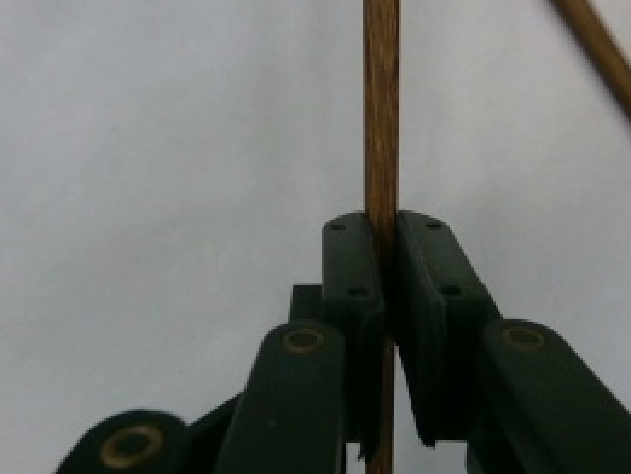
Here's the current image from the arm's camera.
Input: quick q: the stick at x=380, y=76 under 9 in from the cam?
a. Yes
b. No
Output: a.
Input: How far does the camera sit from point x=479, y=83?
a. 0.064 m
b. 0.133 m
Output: b.
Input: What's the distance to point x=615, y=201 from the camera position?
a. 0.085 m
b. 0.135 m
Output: b.
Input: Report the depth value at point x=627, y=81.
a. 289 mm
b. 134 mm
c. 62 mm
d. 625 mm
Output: b.
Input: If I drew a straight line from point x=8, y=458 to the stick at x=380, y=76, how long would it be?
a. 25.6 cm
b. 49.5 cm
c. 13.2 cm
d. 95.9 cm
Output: c.
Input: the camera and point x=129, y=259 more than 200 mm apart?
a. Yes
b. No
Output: b.
